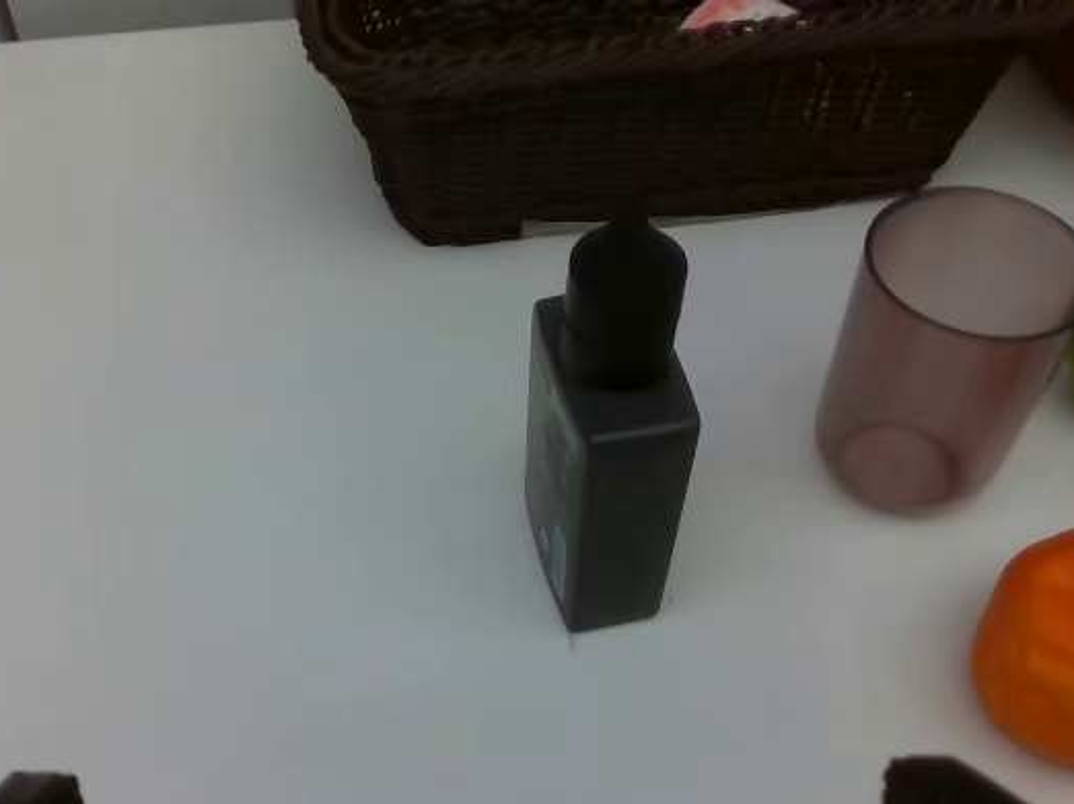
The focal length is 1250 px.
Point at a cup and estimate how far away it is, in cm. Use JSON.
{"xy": [949, 348], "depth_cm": 37.7}
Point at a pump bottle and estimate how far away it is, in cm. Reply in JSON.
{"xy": [612, 451], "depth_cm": 35.0}
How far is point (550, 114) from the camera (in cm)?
49.2
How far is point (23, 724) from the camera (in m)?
0.411
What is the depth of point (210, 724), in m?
0.410
